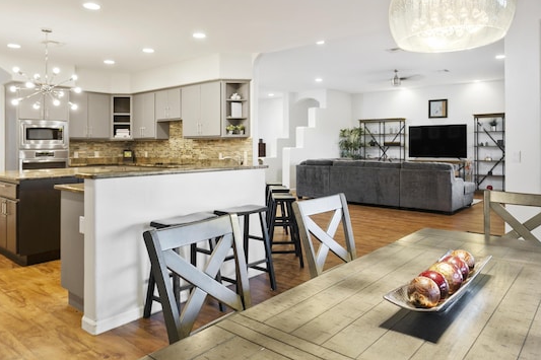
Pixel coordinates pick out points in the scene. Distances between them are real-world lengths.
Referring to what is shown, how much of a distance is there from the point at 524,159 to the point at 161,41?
4.49m

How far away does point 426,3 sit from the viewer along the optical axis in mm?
1762

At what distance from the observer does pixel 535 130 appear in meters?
3.67

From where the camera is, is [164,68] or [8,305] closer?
[8,305]

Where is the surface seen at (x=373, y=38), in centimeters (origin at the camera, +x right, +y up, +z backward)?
(148, 205, -568)

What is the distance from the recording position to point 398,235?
5.14m

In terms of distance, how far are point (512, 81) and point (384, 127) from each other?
290 inches

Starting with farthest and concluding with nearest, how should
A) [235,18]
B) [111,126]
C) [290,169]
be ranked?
[290,169], [111,126], [235,18]

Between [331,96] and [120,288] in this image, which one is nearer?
[120,288]

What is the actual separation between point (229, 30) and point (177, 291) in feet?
11.2

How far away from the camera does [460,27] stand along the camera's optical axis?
178 cm

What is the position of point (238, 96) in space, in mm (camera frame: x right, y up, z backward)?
(-494, 1274, -6102)

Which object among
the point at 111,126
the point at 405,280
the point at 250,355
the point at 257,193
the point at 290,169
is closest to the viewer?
the point at 250,355

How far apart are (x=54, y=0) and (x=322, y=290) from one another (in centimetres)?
397

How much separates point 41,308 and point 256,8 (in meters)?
3.30

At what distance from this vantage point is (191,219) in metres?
2.88

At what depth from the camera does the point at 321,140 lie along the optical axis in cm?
1090

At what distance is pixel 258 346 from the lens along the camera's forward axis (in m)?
1.00

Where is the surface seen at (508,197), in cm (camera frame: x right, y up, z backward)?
(142, -10, -235)

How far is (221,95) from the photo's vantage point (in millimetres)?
6046

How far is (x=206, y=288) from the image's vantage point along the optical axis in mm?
1372

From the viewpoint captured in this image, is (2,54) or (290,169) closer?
(2,54)

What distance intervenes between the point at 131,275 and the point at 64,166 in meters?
5.05
